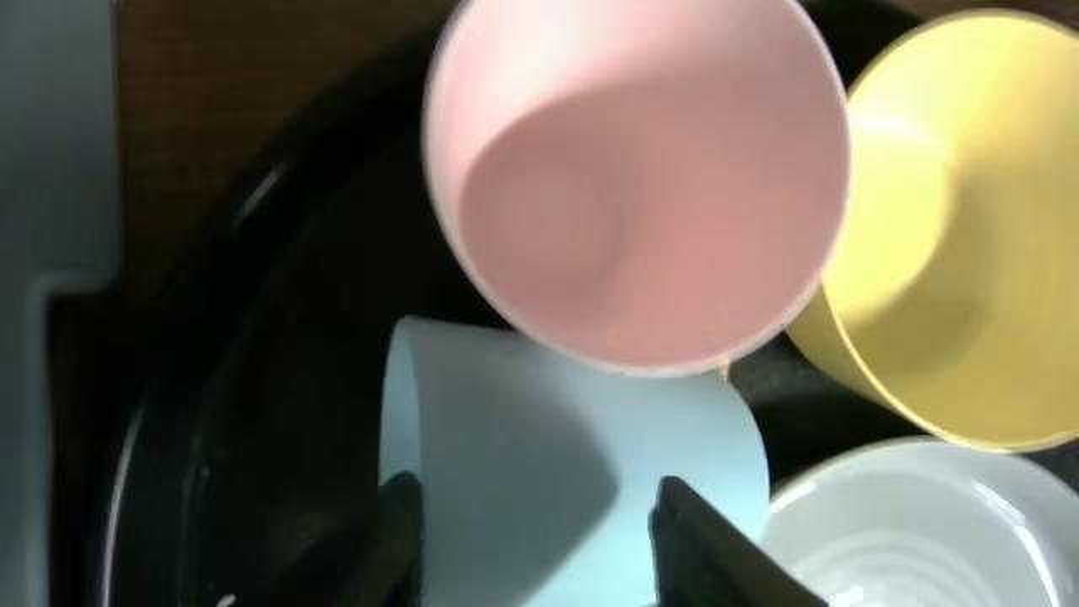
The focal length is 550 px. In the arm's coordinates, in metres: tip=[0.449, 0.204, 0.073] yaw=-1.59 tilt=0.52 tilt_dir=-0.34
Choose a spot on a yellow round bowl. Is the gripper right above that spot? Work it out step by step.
Yellow round bowl: at (938, 321)
Spot straight below the gripper: (533, 502)
Gap right in the image ≈ 0.155 m
Gap up in the image ≈ 0.035 m
Image right, in the arm's axes = (cos(yaw), sin(yaw)) = (cos(-1.59), sin(-1.59)) = (-0.019, -1.000)
Image up, in the arm's axes = (-sin(yaw), cos(yaw)) = (1.000, -0.019)
Move = gap right × image right + gap up × image up = 0.155 × (-0.019, -1.000) + 0.035 × (1.000, -0.019) = (0.032, -0.156) m
Target = tip + move = (0.449, 0.204) + (0.032, -0.156) = (0.481, 0.048) m
Distance to move = √(0.032² + (-0.156)²) = 0.159 m
Lined up (within 0.02 m)? 0.159 ≥ 0.02, so no
